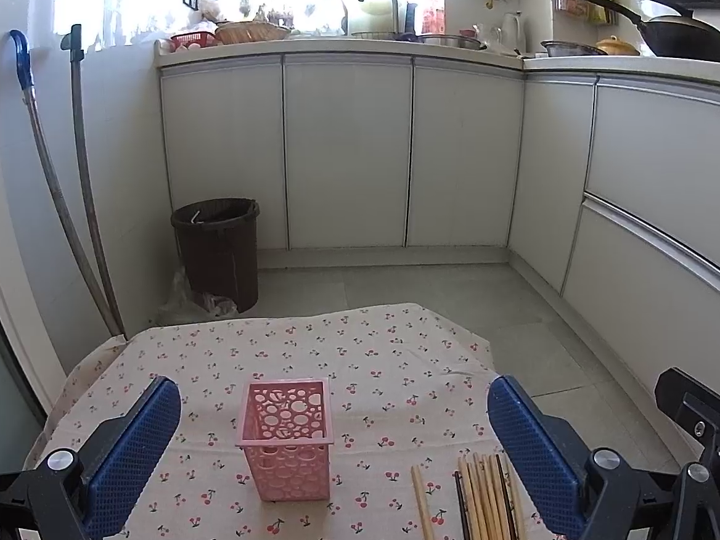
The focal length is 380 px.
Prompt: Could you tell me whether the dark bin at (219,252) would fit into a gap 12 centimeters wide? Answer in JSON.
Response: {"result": false}

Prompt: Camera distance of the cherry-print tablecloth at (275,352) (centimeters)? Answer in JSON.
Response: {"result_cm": 51.9}

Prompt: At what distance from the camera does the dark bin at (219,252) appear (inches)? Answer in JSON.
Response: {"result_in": 38.7}

